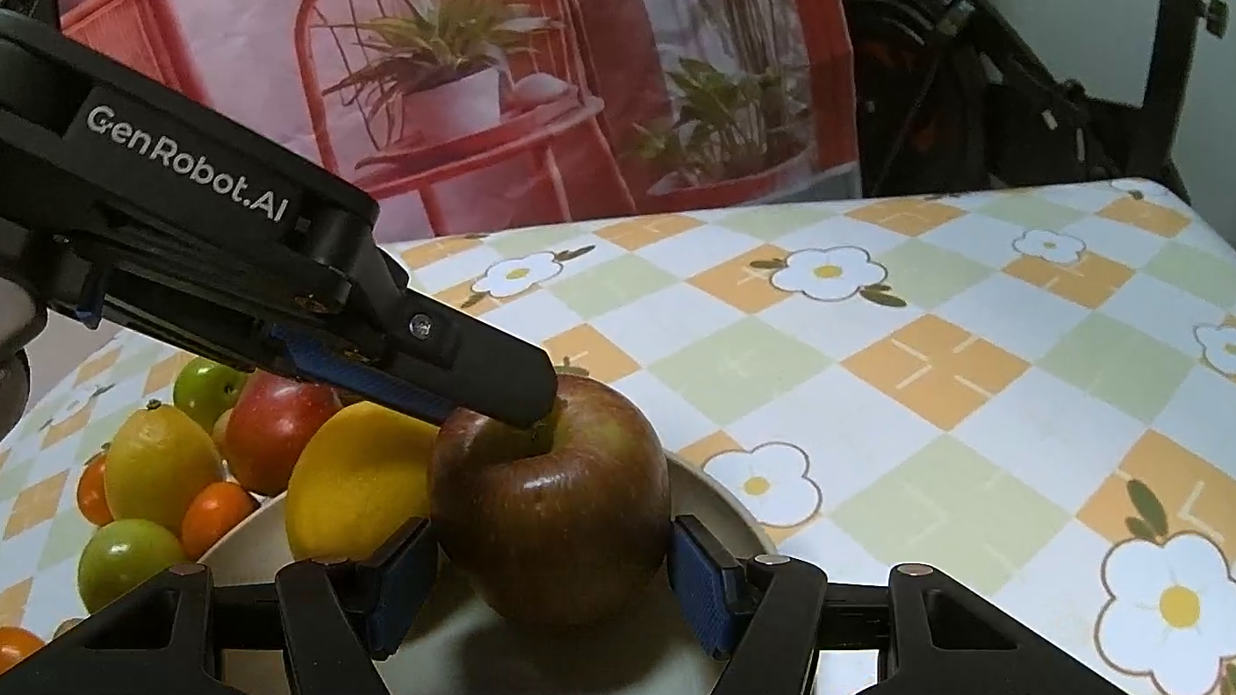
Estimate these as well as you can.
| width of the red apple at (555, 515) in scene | 51 mm. |
